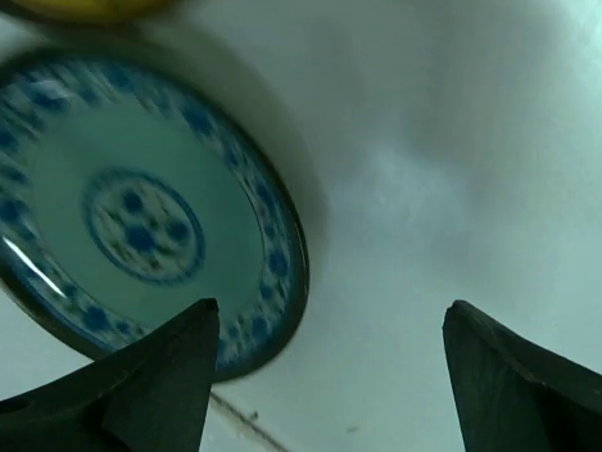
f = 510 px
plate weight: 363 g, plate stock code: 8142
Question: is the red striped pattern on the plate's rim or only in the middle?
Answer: Pattern is blue floral, not red stripes.

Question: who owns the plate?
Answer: Can't tell from the photo.

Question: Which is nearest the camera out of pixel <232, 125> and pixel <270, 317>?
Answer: pixel <232, 125>

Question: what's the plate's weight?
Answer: The plate weighs 363 g.

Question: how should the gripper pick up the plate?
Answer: Pinch it gently by the rim and keep it level, since it could chip or break if dropped.

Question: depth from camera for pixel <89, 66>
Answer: about 18.3 cm

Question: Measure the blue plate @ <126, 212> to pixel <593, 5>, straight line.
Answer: about 17.7 cm

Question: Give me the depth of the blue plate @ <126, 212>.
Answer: about 20.9 cm

